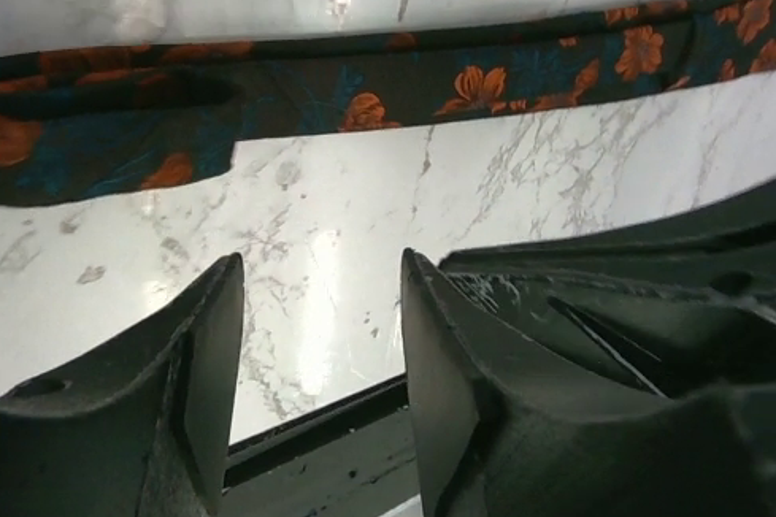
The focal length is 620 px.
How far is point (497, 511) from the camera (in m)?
0.06
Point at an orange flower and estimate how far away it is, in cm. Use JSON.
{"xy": [641, 57], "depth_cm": 35.7}
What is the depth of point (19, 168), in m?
0.18
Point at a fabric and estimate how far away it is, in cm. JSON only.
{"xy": [76, 122], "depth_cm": 18.0}
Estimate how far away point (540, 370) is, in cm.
7.8
